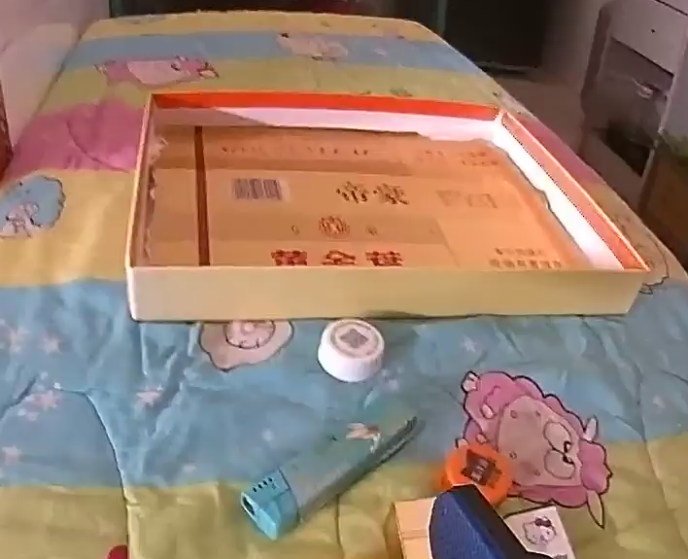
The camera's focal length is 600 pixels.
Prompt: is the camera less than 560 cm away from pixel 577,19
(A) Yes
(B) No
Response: A

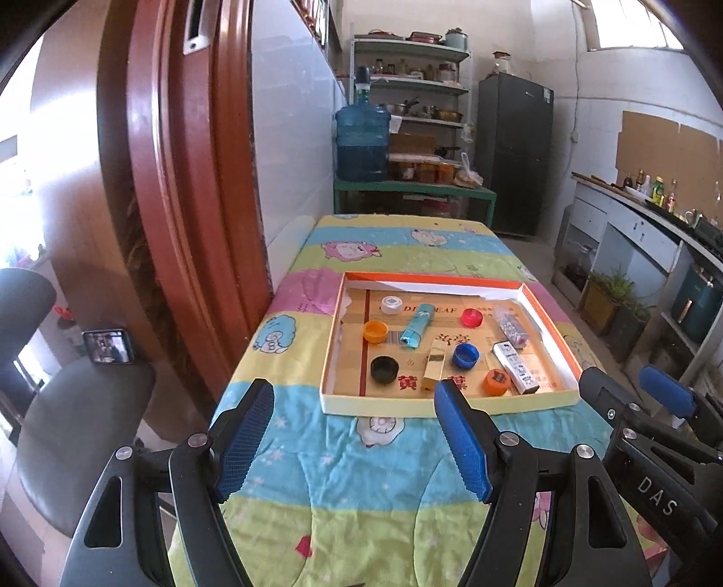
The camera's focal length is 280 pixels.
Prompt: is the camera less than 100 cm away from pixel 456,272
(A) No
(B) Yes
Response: B

